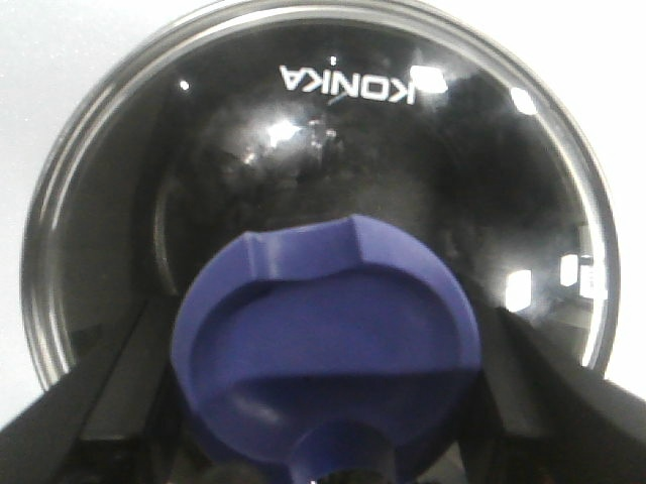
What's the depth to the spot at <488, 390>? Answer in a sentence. The camera sees the spot at <488, 390> at a depth of 0.090 m.
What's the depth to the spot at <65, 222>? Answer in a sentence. The camera sees the spot at <65, 222> at a depth of 0.138 m.
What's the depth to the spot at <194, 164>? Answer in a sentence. The camera sees the spot at <194, 164> at a depth of 0.144 m.
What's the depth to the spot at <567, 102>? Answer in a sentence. The camera sees the spot at <567, 102> at a depth of 0.220 m.
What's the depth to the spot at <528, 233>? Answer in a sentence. The camera sees the spot at <528, 233> at a depth of 0.147 m.
